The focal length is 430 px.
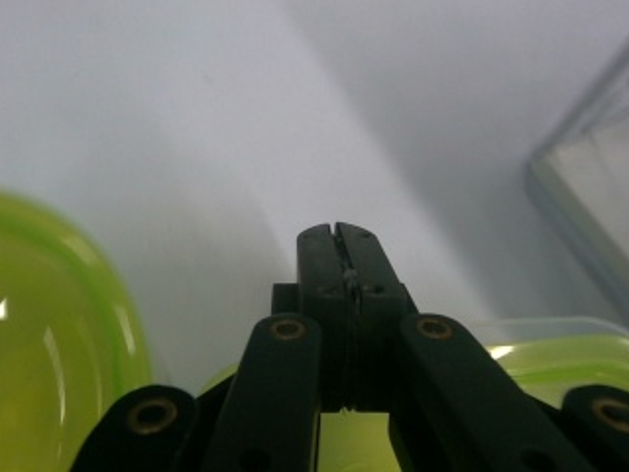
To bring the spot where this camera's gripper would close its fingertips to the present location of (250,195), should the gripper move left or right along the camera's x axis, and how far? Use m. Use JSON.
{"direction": "left", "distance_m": 0.028}

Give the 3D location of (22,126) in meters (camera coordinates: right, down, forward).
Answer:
(-0.124, -0.046, 0.175)

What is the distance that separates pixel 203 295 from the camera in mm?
150

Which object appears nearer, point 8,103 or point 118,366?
point 118,366

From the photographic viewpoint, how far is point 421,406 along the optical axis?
6.2cm

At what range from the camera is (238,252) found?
0.155m

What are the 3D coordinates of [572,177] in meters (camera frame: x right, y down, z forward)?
(0.087, -0.020, 0.147)

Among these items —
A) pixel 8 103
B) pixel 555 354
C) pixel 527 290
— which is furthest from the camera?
pixel 8 103

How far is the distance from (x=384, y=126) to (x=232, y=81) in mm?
67

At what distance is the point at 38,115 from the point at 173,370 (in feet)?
0.412

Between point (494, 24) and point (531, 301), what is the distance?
0.123 m

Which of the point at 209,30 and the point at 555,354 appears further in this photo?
the point at 209,30

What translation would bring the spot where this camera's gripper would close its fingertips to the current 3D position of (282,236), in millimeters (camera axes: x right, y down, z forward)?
(-16, -6, 45)

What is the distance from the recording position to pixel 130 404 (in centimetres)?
5.5

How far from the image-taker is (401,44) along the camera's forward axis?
0.187 m

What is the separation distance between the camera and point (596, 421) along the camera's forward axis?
55mm

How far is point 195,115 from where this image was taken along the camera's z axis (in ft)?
0.578

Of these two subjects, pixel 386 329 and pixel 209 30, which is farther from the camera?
pixel 209 30

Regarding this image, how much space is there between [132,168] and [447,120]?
0.417 feet

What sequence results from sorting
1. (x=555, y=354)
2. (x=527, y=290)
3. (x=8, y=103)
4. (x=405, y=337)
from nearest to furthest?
(x=405, y=337) < (x=555, y=354) < (x=527, y=290) < (x=8, y=103)

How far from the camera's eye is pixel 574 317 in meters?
0.146

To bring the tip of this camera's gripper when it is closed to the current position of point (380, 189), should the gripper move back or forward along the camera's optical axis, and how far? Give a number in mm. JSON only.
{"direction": "forward", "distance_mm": 51}

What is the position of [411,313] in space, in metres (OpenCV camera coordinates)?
(0.017, 0.014, 0.077)

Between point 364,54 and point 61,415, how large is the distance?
0.174 m

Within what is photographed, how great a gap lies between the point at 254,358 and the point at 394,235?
0.103 metres

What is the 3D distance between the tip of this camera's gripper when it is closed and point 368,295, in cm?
3.7

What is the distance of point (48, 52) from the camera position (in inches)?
7.42
